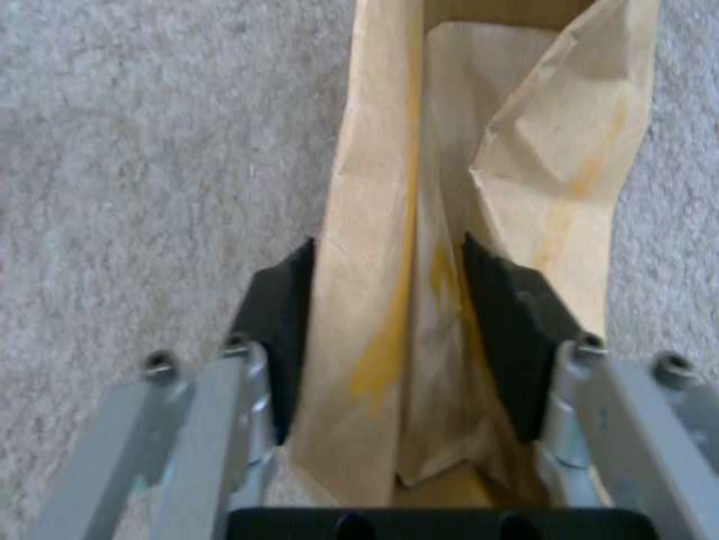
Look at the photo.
> The crumpled brown paper carton @ (457, 180): more than 0.21 meters from the lens or not? Answer yes or no.
no
> If I'm looking through this camera, how far away is point (92, 103)? No need to be exact. Reply in plain English.
From where the picture was taken, point (92, 103) is about 0.15 meters away.
> what is distance of point (95, 287) to the camera
No need to be exact. Reply in plain English.
Along the camera's viewing axis, point (95, 287) is 0.15 meters out.
> Depth comparison between point (211, 183) and point (444, 436): which is farther? Reply in plain English.
Comparing point (211, 183) with point (444, 436), the object at greater depth is point (211, 183).
> From the camera, how far is point (695, 28)? No need to be exact. Reply in plain English.
From where the picture was taken, point (695, 28) is about 0.16 meters away.
> Please report the distance between the lens and point (686, 40). No need to be exact. Reply in plain English.
The depth at point (686, 40) is 0.16 meters.
> At what distance from the camera does point (7, 262) appear? No need to be exact. Reply in plain English.
From the lens, point (7, 262) is about 0.15 meters away.
